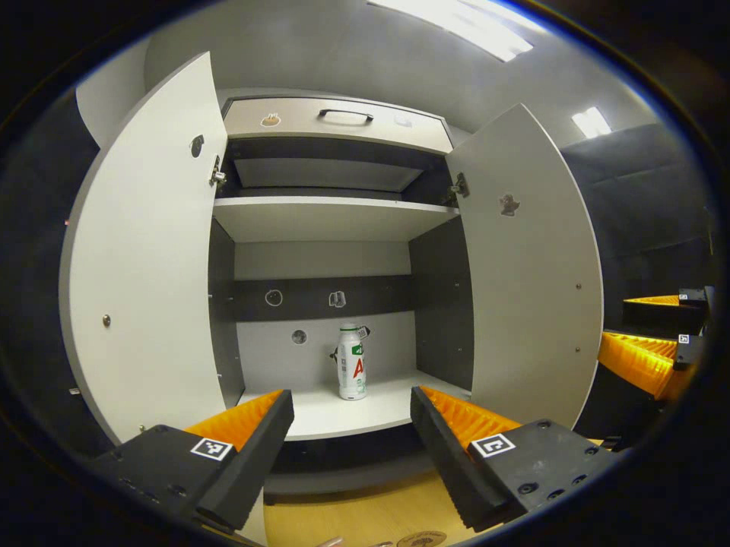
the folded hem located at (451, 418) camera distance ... not visible
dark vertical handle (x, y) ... no dark vertical handle visible
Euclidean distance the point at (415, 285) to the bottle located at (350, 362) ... 32 cm
